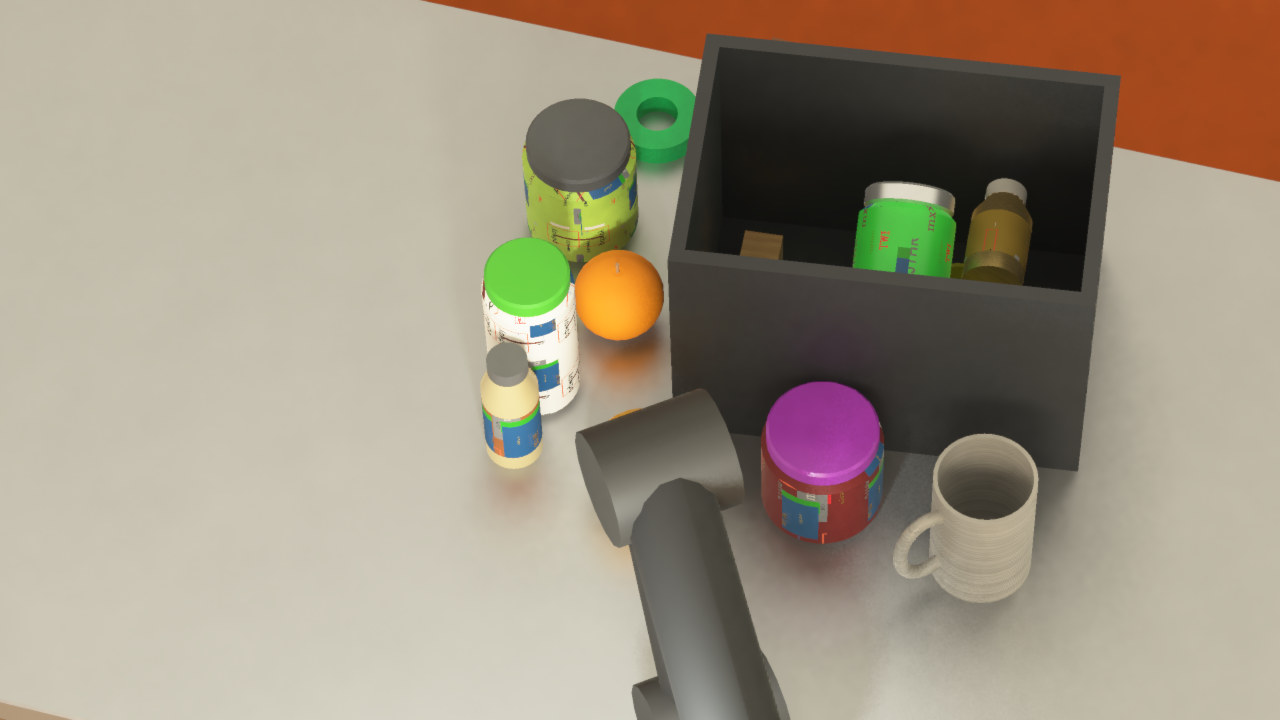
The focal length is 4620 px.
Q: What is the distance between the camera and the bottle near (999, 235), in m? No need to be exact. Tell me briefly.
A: Approximately 3.4 m.
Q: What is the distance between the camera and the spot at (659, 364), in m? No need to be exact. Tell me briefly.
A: Approximately 3.4 m.
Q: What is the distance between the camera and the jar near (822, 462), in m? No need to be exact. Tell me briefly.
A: Approximately 3.3 m.
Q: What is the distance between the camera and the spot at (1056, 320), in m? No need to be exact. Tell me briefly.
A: Approximately 3.2 m.
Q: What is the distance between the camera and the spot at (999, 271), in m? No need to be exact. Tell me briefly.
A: Approximately 3.3 m.
